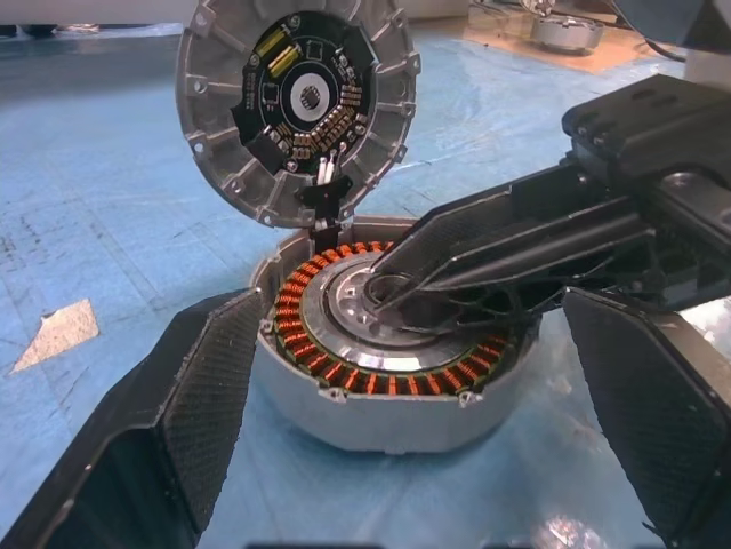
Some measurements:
the surface at (355, 286) observed depth ... 6.0 in
the surface at (631, 391) distance from lens ... 3.1 in
estimated depth of the surface at (408, 251) ... 5.8 in
